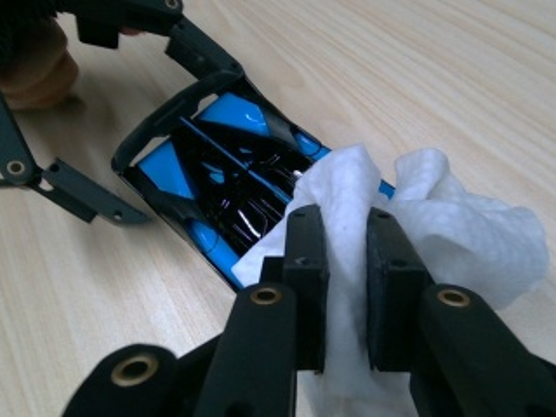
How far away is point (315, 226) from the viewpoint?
0.285ft

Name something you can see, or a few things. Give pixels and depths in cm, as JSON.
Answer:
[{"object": "white wipe", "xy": [419, 216], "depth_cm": 9.3}]

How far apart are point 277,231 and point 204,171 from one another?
0.202 feet

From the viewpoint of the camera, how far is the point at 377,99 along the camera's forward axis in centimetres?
18.5

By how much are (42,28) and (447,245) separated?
188mm

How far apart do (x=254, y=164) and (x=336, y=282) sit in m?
0.080

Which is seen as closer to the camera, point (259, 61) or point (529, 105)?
point (529, 105)

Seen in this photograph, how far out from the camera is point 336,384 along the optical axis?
7.8 centimetres

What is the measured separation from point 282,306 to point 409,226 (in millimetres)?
46

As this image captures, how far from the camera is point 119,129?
214mm

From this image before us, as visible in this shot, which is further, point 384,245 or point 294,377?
point 384,245

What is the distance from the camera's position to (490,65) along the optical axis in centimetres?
18.0

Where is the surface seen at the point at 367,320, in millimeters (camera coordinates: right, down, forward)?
(19, 24, 79)

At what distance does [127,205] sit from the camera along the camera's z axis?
0.151m

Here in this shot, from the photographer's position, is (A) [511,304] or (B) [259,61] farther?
(B) [259,61]

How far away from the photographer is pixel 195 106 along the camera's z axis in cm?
16.2

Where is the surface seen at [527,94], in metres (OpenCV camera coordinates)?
(0.115, -0.052, 0.166)

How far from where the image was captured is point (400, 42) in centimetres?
20.2
